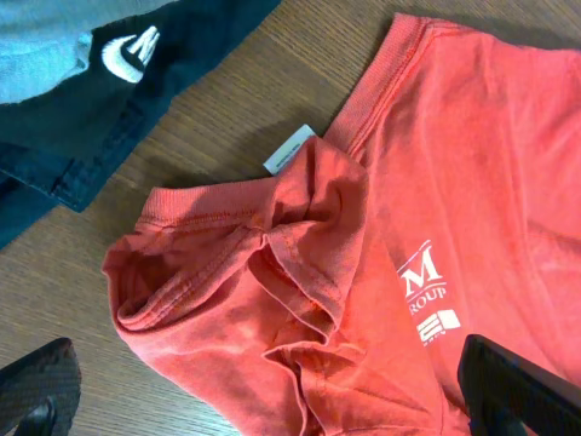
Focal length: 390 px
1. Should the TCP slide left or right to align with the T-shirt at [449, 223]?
right
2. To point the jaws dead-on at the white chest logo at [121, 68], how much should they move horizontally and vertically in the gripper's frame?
left 6 cm and up 6 cm
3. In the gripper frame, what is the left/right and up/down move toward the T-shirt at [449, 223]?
right 12 cm and down 4 cm
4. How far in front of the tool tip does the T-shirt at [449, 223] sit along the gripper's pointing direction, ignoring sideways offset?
16 cm
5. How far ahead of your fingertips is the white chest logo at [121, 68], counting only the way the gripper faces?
9 cm
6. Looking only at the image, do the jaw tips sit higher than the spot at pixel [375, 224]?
no
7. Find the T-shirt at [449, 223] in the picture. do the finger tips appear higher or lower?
lower
